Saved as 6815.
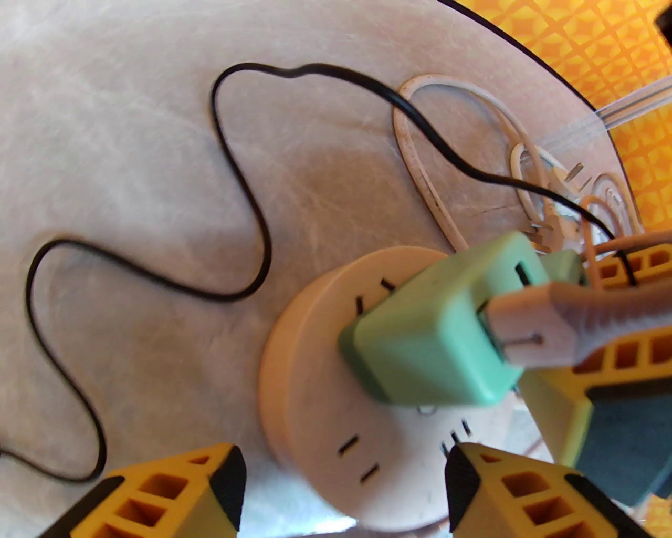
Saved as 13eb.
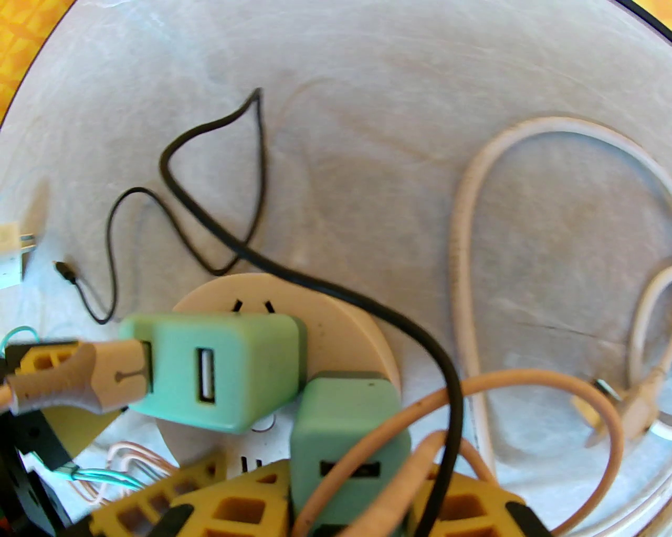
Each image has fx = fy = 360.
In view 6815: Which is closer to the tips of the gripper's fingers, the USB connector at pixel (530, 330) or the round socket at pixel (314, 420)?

the round socket

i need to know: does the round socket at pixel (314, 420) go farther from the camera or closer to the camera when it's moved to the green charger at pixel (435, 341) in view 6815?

closer

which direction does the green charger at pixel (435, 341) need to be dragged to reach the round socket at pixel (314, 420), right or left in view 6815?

left

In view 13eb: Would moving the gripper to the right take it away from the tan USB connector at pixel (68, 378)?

yes

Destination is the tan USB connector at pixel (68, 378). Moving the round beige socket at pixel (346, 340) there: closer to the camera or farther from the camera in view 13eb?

closer

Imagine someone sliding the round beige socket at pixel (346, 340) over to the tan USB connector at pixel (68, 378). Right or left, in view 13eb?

left

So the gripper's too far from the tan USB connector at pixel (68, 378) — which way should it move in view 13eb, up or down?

up

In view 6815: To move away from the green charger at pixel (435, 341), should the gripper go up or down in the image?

down

